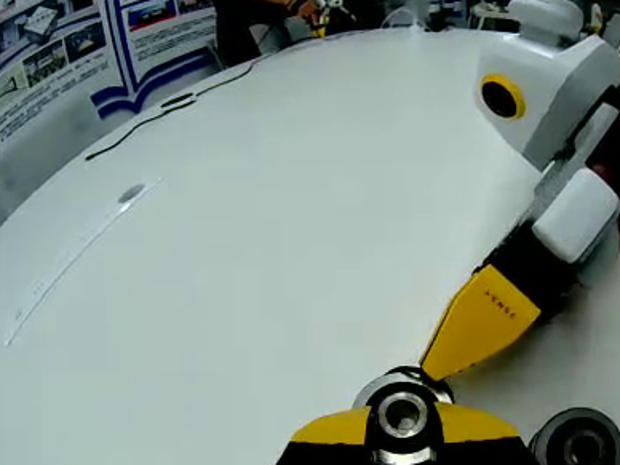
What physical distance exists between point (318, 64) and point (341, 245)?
720mm

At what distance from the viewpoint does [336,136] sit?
0.380 metres

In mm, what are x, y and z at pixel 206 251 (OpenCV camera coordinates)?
(-83, 14, 262)

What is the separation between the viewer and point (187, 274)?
0.808 feet

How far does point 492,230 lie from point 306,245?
13.0 centimetres

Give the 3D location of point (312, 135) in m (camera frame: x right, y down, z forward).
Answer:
(-0.001, -0.117, 0.398)

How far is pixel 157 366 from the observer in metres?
0.185

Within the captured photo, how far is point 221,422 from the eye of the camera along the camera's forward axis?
0.148 metres

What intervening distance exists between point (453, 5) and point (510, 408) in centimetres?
414.2

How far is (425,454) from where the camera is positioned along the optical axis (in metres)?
0.094

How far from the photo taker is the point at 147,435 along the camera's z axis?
0.149 metres

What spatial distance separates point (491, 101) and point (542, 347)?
0.132m

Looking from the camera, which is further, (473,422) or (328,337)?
(328,337)

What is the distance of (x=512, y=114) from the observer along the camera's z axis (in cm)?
14.2

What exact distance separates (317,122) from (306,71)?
0.409 m

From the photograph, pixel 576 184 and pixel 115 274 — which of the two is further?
pixel 115 274

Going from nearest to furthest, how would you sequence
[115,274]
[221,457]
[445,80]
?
[221,457]
[115,274]
[445,80]

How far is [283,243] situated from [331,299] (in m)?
0.067

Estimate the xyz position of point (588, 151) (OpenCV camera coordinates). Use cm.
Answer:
(10.0, -3.3, 9.1)

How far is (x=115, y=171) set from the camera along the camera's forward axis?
512 mm

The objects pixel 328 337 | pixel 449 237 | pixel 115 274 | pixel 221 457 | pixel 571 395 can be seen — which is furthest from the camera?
pixel 115 274

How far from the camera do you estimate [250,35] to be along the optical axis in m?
1.284
